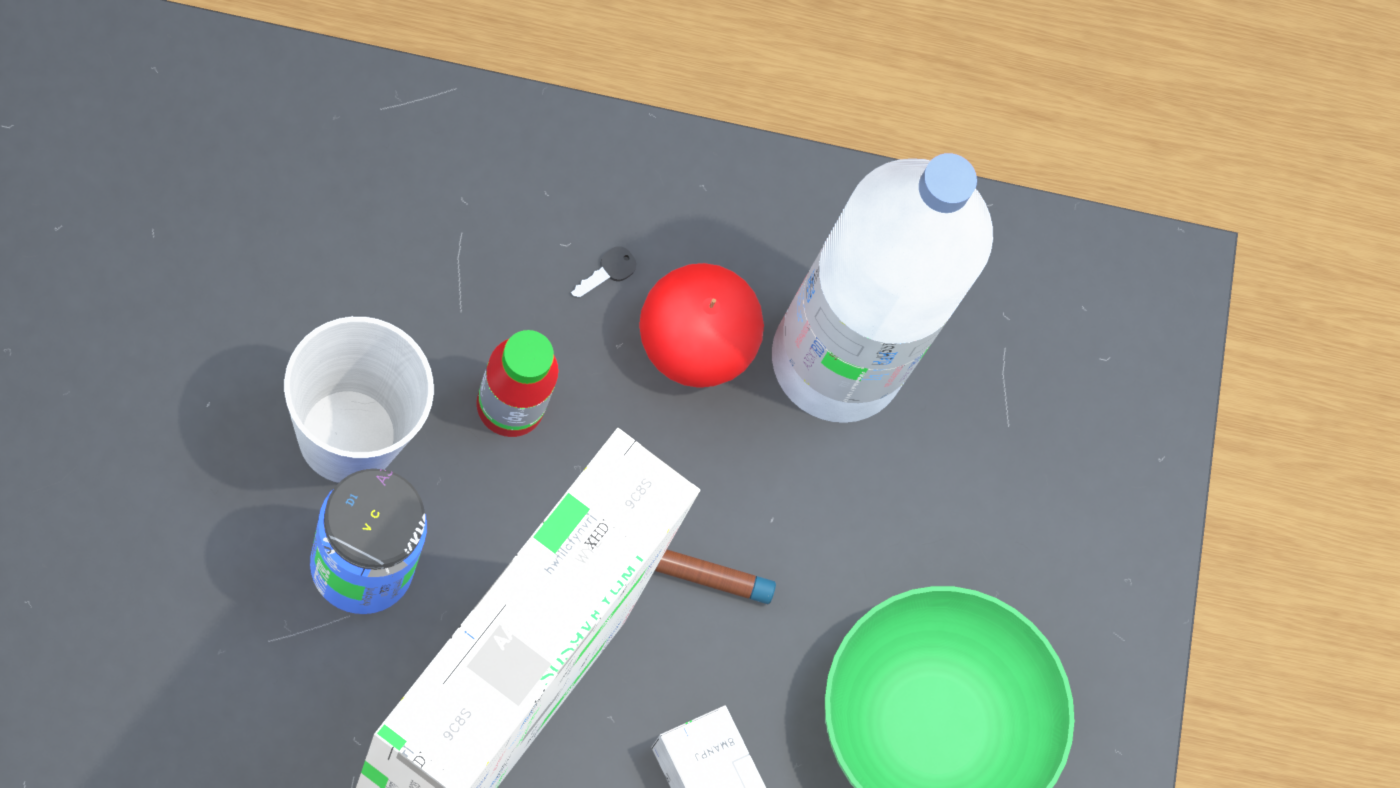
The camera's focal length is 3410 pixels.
What distance is the jar at [368, 541] from the camera at, in meters?
Answer:
2.00 meters
From the viewpoint of this shot, is the key at [608, 270] under 0.9 meters away?
Answer:
no
Along the viewing direction, how far away is the cup at [356, 395], in meters?
Answer:
2.14 meters
Checking: how far is the surface at [545, 41] from my camera right now, in meters?
Answer:
3.07 meters
What's the depth to the bowl at [948, 696], in meters?
Answer:
2.14 meters
